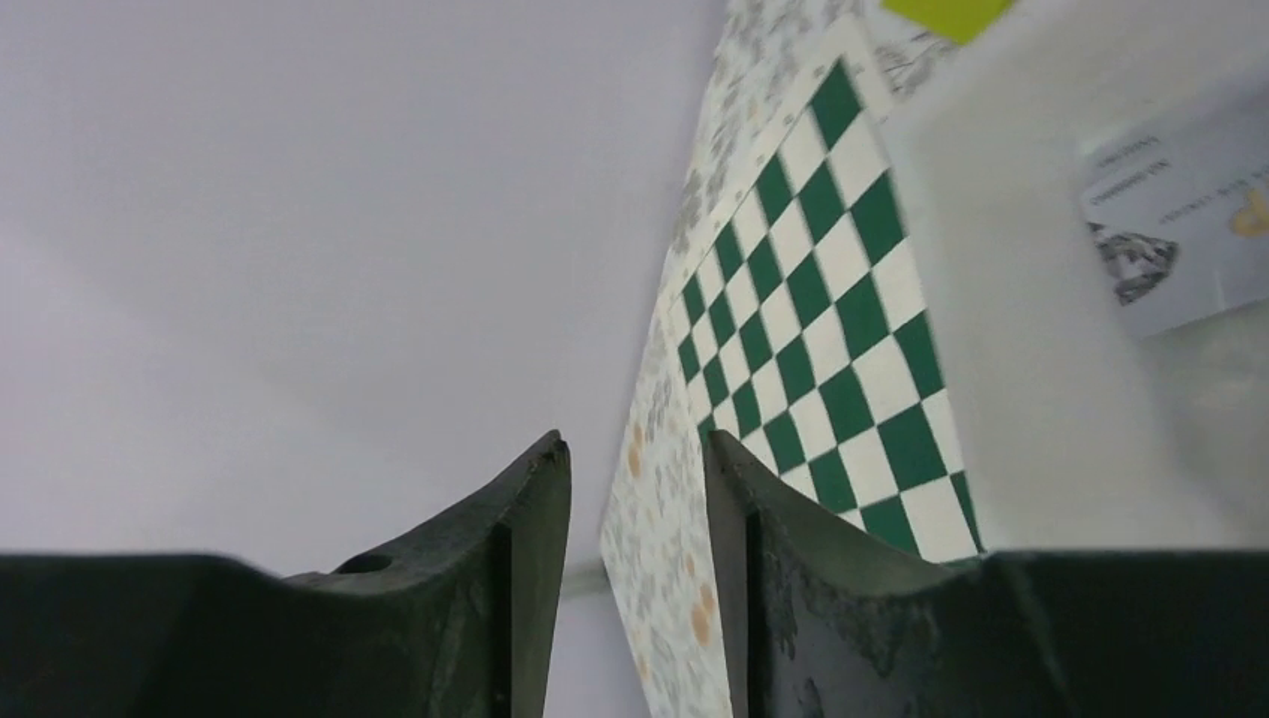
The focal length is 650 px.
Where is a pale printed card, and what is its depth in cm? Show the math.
Location: (1182, 210)
Opposite edges: (1167, 113), (1228, 310)
Apparent span = sqrt((1228 - 1167)^2 + (310 - 113)^2) = 206 px
Actual span ≈ 6.3 cm
Distance = focal length * actual span / apparent span = 650 * 6.3 / 206 = 19.9 cm
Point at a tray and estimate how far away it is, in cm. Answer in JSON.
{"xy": [1018, 299], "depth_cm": 19.7}
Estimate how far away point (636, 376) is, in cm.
70.9
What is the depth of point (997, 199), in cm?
19.9
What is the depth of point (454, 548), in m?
0.083
